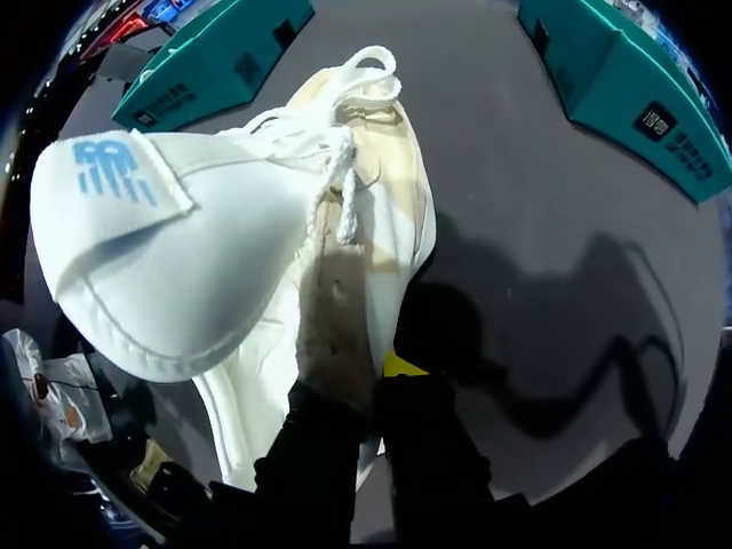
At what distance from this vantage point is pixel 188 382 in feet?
0.695

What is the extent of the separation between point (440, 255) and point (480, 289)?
40mm

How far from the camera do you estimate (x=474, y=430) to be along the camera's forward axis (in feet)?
0.489

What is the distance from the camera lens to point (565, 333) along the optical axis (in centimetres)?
14.4

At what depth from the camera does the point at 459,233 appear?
0.176 m

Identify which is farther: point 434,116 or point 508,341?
point 434,116

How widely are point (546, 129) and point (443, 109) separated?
0.361 ft

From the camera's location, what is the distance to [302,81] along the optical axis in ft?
0.781

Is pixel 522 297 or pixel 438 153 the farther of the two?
pixel 438 153

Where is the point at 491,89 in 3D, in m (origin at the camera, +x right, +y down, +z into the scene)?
(0.128, -0.185, 0.186)

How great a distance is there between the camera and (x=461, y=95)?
0.628 feet

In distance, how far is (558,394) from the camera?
13.6 centimetres

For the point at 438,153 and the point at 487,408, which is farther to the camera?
the point at 438,153

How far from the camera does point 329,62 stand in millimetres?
235

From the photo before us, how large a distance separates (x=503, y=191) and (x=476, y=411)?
179 millimetres

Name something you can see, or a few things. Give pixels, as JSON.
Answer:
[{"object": "tongue", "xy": [149, 263]}]

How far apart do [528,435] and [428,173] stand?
0.246 metres

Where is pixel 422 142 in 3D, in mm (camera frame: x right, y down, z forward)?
(46, -106, 192)
